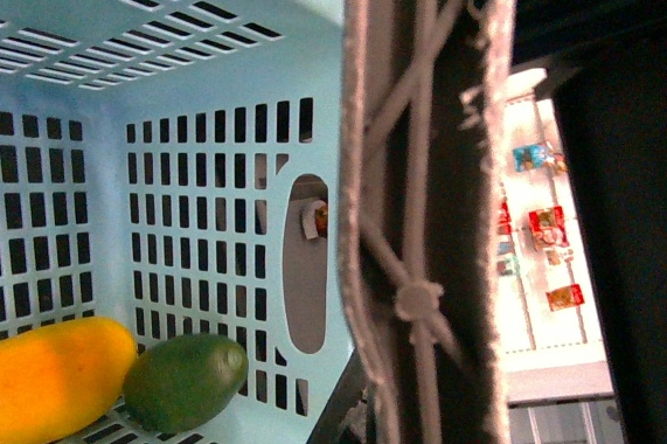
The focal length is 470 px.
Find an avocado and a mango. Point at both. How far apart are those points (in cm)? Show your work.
Avocado: at (185, 381), depth ~ 27.9 cm
Mango: at (41, 388), depth ~ 26.5 cm
Difference in the image plane ~ 7.8 cm
Depth difference = 27.9 - 26.5 = 1.4 cm
Total distance = sqrt(difference in the image plane**2 + depth difference**2) = sqrt(7.8**2 + 1.4**2) = 7.9 cm
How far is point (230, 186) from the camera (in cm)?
28.2
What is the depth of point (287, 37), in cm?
22.3
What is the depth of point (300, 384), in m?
0.31
